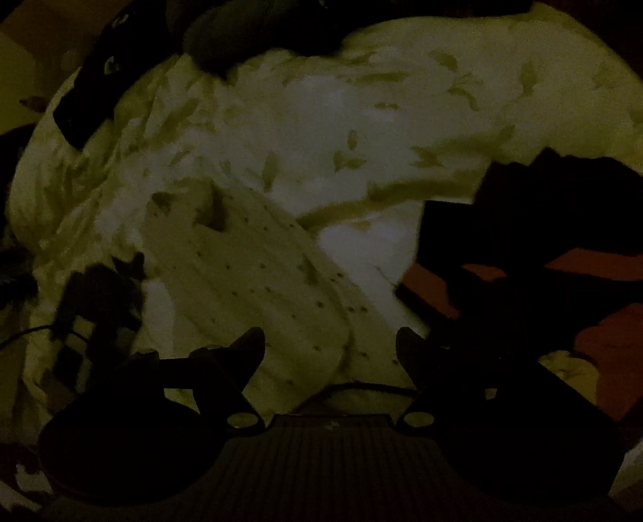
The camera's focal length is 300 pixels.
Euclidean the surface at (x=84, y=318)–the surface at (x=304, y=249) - 29.7 cm
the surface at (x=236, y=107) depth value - 37.3 cm
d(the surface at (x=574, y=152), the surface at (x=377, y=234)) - 20.3 cm
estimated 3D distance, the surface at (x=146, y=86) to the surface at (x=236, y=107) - 27.1 cm
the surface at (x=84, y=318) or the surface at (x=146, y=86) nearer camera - the surface at (x=84, y=318)
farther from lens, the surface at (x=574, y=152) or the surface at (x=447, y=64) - the surface at (x=447, y=64)
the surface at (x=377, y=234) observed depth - 25.1 cm
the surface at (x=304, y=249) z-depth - 26.4 cm
